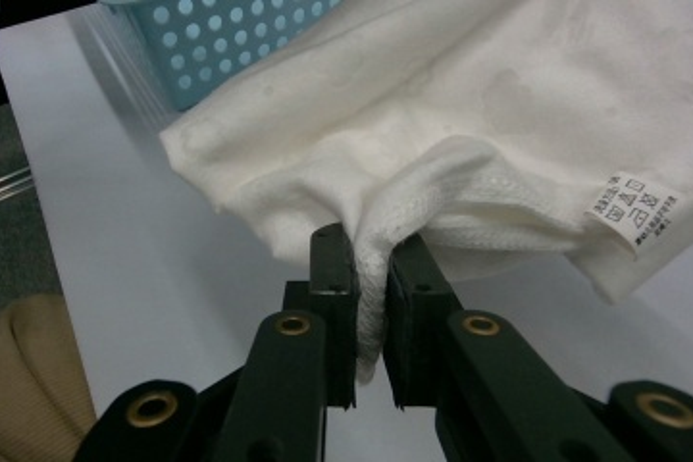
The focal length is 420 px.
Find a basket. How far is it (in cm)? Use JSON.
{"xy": [203, 37], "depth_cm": 26.1}
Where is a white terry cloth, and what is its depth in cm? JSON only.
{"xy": [447, 118], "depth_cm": 12.0}
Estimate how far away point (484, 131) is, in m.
0.12
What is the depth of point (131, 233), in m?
0.24
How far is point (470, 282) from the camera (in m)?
0.21
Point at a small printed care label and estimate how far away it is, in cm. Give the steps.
Position in the image: (640, 206)
Edges: (617, 232), (655, 186)
Size in the image = √((655 - 617)² + (232 - 186)²) = 60 px
True size ≈ 1.5 cm
Depth = focal length × true size / size in the image = 420 × 1.5 / 60 = 10.5 cm
